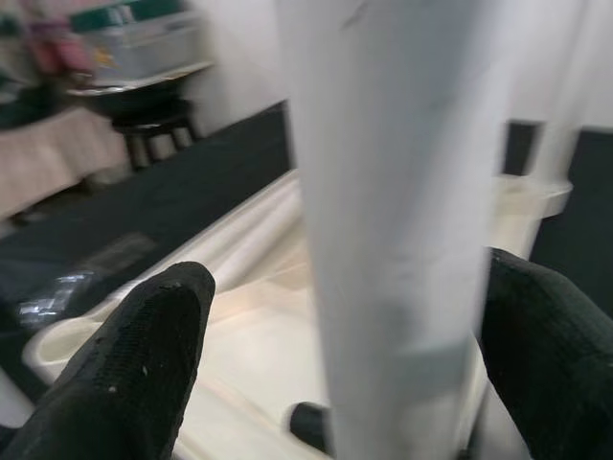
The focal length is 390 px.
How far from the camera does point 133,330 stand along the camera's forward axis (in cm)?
6.7

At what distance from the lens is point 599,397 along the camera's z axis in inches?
2.82

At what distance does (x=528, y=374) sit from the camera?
0.070 m

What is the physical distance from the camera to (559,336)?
2.52 inches

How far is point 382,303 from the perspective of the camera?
0.201 ft

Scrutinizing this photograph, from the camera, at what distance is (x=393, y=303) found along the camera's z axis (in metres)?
0.061

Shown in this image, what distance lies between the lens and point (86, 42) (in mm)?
835

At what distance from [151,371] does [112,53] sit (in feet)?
3.193

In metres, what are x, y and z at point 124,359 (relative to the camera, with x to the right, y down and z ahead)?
(-0.030, 0.021, 0.062)

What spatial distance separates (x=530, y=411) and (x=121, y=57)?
0.997 meters

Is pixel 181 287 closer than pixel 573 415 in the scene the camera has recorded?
No

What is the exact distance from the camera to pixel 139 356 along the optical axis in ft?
0.209

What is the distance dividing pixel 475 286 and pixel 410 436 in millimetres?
33

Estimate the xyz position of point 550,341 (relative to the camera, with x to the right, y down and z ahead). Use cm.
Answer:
(4.1, 1.9, 6.6)

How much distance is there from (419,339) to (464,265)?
0.014 metres

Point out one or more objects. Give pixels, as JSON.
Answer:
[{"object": "white cylindrical leg", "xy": [392, 220]}]
